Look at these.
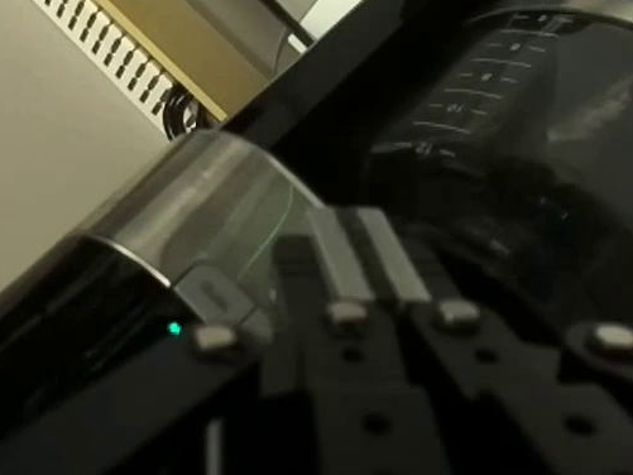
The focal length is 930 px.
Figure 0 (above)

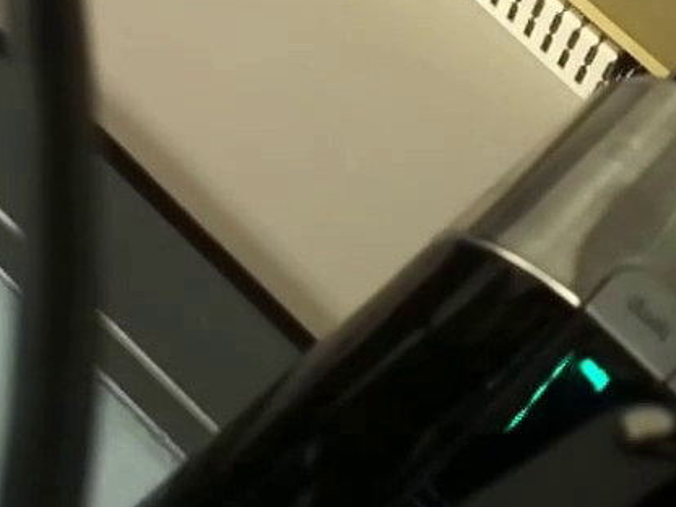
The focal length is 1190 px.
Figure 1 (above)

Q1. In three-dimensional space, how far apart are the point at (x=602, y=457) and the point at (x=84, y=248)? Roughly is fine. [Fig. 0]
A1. about 132 mm

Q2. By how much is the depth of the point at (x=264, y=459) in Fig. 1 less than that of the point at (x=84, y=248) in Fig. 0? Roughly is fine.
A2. 32 mm

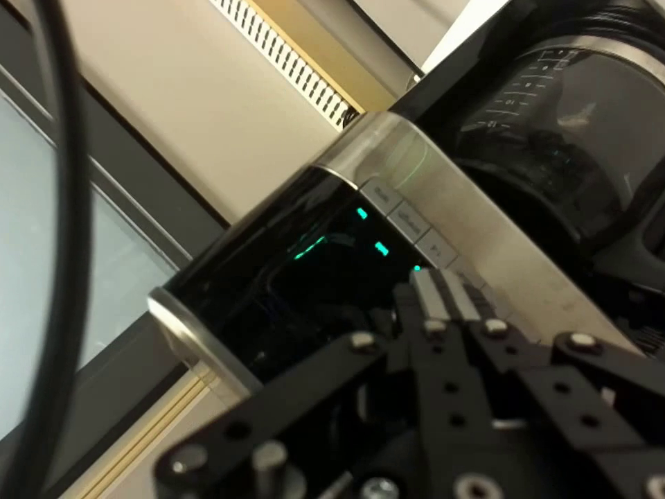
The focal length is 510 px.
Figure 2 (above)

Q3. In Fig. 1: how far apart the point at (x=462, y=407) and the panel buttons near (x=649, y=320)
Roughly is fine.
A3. about 29 mm

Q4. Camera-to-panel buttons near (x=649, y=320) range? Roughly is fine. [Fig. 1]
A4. about 164 mm

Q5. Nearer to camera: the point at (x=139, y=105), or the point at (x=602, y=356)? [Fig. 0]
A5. the point at (x=602, y=356)

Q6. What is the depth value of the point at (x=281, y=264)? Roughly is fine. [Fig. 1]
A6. about 566 mm

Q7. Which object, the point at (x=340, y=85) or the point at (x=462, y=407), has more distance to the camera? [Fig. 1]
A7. the point at (x=340, y=85)

